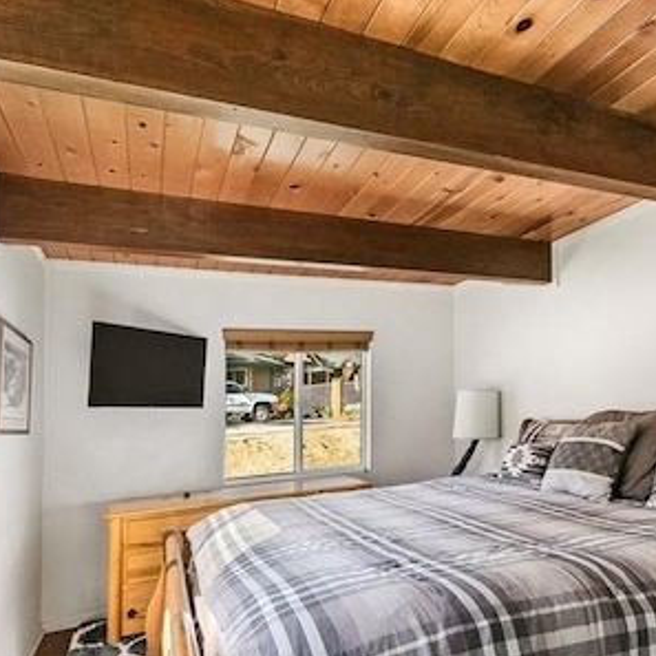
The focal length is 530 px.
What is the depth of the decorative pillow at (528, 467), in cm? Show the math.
Endpoints: (532, 441), (517, 483)
Real span ≈ 24.3 cm
Apparent span = √((532 − 517)² + (483 − 441)²) = 45 px
Distance from the camera = focal length × real span / apparent span = 530 × 24.3 / 45 = 286.2 cm
